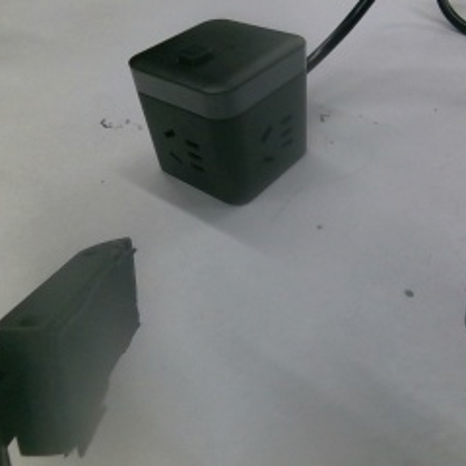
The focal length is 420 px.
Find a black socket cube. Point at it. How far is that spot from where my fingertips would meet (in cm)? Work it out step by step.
Where the fingertips would meet: pixel (296, 257), depth: about 11.2 cm
Black socket cube: pixel (220, 78), depth: about 15.8 cm
Ahead = object depth - fingertip depth = 15.8 - 11.2 = 4.6 cm
Right of the fingertips: about -2.5 cm
Down from the fingertips: about -6.4 cm
Total distance = sqrt(ahead^2 + right^2 + down^2) = sqrt(4.6^2 + (-2.5)^2 + (-6.4)^2) = 8.3 cm
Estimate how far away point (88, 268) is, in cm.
8.1
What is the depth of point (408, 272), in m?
0.160
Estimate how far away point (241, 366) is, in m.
0.140
